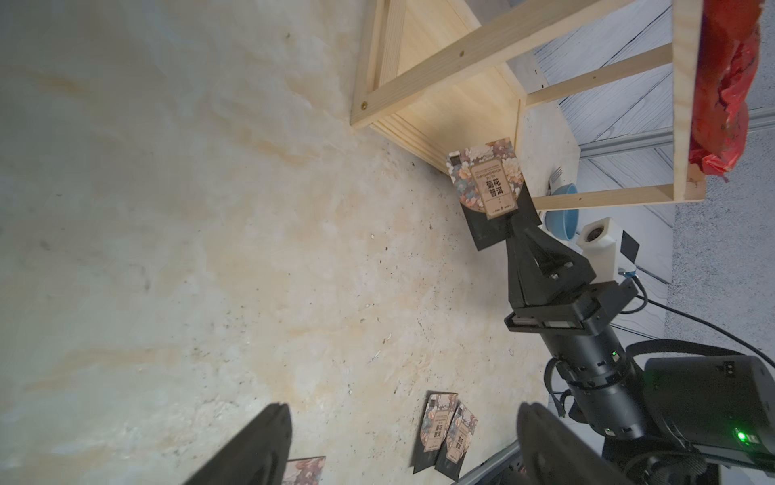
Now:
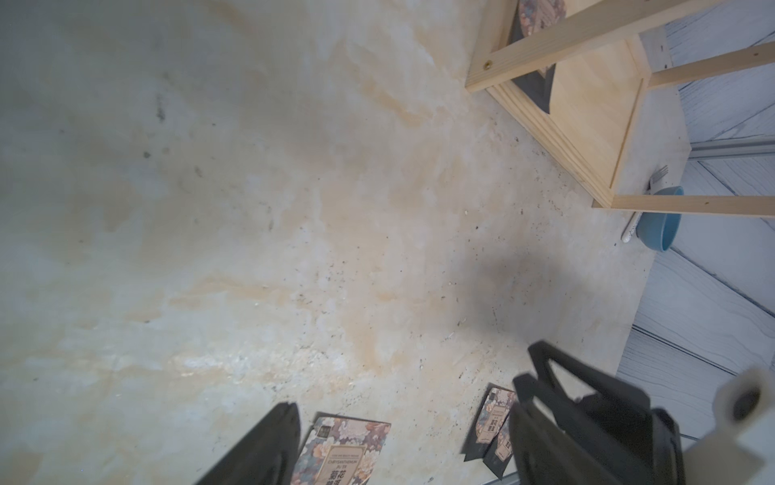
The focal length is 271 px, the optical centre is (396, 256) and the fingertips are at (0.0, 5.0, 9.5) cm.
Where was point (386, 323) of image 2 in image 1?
[303, 357]
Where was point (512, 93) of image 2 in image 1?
[393, 126]
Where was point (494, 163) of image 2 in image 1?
[393, 188]
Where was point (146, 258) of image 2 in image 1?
out of view
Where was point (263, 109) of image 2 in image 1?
[121, 172]
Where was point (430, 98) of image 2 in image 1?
[314, 139]
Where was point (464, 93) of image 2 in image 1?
[350, 130]
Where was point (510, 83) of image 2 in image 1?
[390, 119]
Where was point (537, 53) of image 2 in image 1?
[407, 91]
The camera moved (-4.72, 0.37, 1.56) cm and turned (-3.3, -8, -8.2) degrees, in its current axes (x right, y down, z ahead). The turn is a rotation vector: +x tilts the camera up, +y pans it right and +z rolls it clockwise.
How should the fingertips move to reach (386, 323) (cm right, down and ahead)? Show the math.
Match in image 1: (303, 357)
Lens distortion: small
With the camera's turn undone = (303, 357) rotated by (3.3, 8, 8.2) degrees = (333, 325)
Shift in x = 333 - 386 = -53 px
Pixels from centre = 333 - 396 = -63 px
Depth = (focal length * move right - pixels from centre * move ahead) / shift = (271 * (-4.72) - (-63) * 1.56) / (-53) = (-1279.12 - (-98.28)) / (-53) = -1180.84 / (-53) = 22.3 cm
Right of the camera ≈ -0.8 cm
Down from the camera ≈ 5.1 cm
From the fingertips = (right, down, depth) - fingertips = (-0.8, 5.1, 22.3) - (0.0, 5.0, 9.5) = (-0.8, 0.1, 12.8) cm
Between the fingers? no
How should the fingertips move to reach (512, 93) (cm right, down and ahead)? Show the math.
Match in image 1: (393, 126)
Lens distortion: small
With the camera's turn undone = (393, 126) rotated by (3.3, 8, 8.2) degrees = (452, 108)
Shift in x = 452 - 512 = -60 px
Pixels from centre = 452 - 396 = 56 px
Depth = (focal length * move right - pixels from centre * move ahead) / shift = (271 * (-4.72) - 56 * 1.56) / (-60) = (-1279.12 - 87.36) / (-60) = -1366.48 / (-60) = 22.8 cm
Right of the camera ≈ 9.7 cm
Down from the camera ≈ -12.9 cm
From the fingertips = (right, down, depth) - fingertips = (9.7, -12.9, 22.8) - (0.0, 5.0, 9.5) = (9.7, -17.9, 13.3) cm
Between the fingers? no
